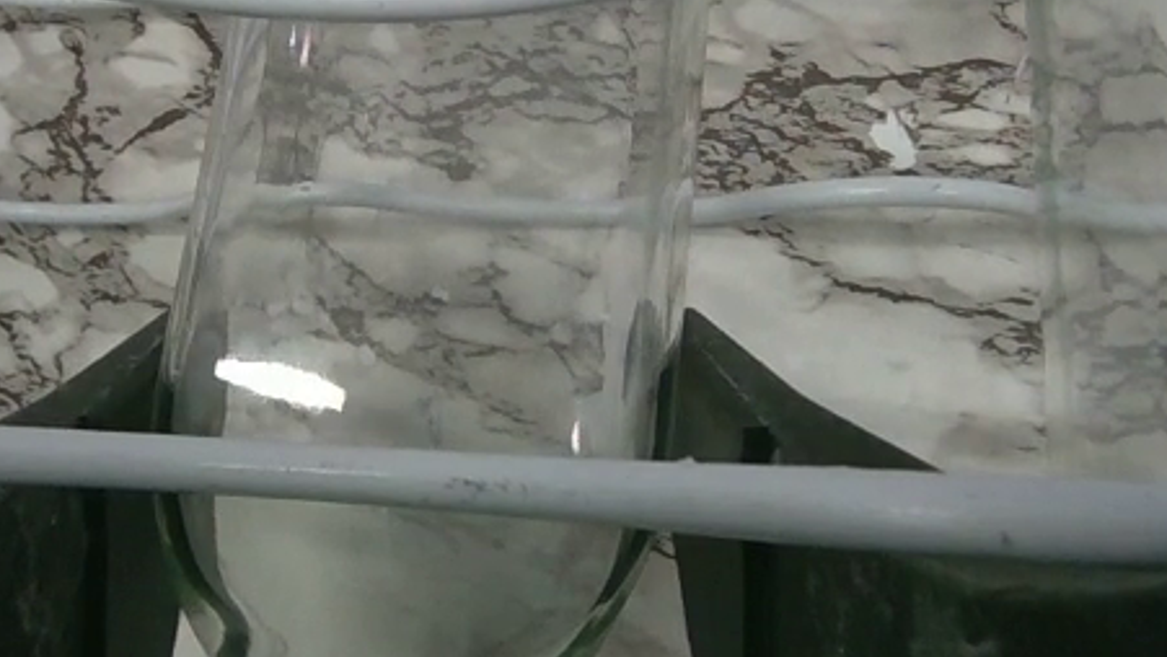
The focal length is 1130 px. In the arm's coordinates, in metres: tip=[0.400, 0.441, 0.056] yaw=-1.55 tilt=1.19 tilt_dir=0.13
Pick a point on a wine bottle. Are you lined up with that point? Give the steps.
Wine bottle: pixel (436, 213)
Going straight down, the gripper lands at: (437, 336)
Gap right in the image: about 0.012 m
Gap up in the image: about 0.005 m
Image right, in the arm's axes = (cos(yaw), sin(yaw)) = (cos(-1.55), sin(-1.55)) = (0.021, -1.000)
Image up, in the arm's axes = (-sin(yaw), cos(yaw)) = (1.000, 0.021)
Move = gap right * image right + gap up * image up = 0.012 * (0.021, -1.000) + 0.005 * (1.000, 0.021) = (0.005, -0.012) m
Target = tip + move = (0.400, 0.441) + (0.005, -0.012) = (0.405, 0.429) m
Distance to move = sqrt(0.005^2 + (-0.012)^2) = 0.013 m
Lined up (within 0.02 m)? 0.013 < 0.02, so yes
